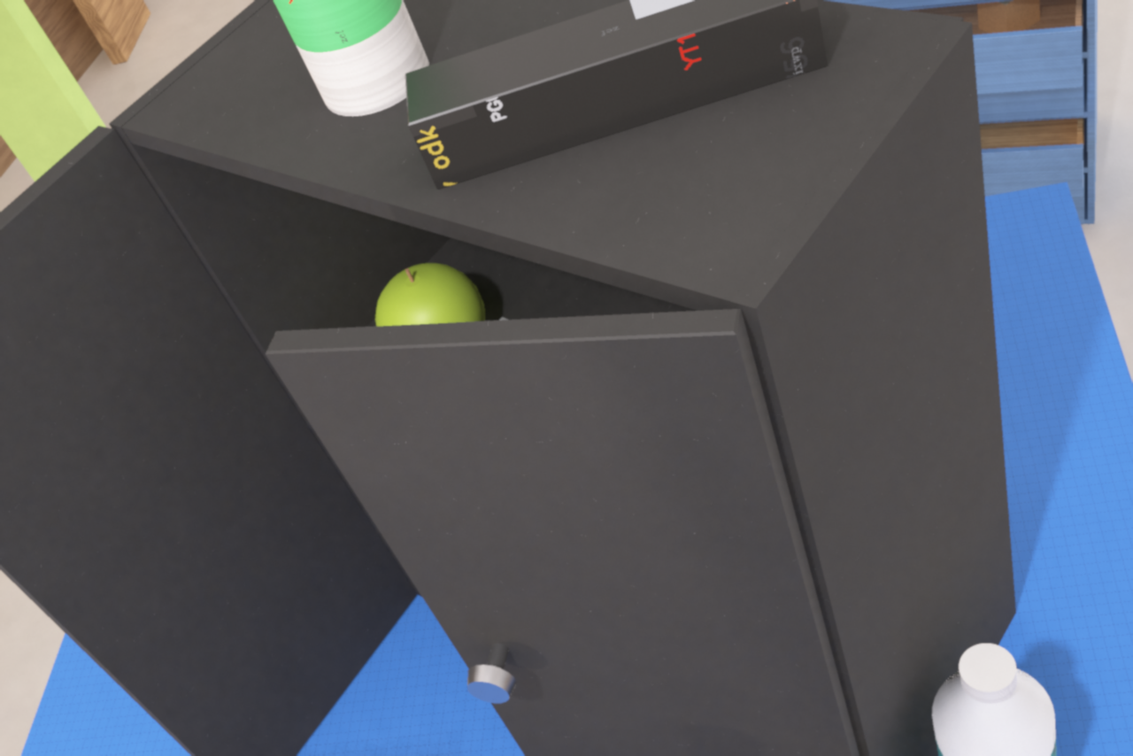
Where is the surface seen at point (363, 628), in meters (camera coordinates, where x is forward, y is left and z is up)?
(1.049, 0.162, -0.200)

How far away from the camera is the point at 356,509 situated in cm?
100.7

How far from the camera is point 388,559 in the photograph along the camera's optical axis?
1052 millimetres

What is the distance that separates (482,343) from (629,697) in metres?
0.29

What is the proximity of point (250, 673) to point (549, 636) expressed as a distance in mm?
336

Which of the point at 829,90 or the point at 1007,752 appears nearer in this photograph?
the point at 829,90

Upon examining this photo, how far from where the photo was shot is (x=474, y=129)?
601 mm

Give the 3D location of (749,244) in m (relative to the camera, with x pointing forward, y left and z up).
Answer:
(0.535, -0.074, 0.054)

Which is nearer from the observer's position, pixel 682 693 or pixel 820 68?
pixel 820 68

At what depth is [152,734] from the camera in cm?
107.8

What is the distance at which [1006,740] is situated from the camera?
0.73m

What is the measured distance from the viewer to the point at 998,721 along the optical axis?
72.8 centimetres

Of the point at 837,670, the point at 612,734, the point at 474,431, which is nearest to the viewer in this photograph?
the point at 474,431

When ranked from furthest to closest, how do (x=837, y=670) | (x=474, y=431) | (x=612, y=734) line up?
(x=612, y=734) → (x=837, y=670) → (x=474, y=431)

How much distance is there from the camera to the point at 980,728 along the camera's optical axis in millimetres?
733

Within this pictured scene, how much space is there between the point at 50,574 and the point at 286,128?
31.6 centimetres

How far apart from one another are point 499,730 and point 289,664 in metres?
0.17

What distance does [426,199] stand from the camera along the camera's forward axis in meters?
0.62

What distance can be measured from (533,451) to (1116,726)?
502mm

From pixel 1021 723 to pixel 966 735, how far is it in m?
0.03

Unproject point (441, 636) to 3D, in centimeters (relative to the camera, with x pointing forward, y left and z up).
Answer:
(106.3, 10.1, -20.9)

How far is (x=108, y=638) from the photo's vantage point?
84.4 centimetres
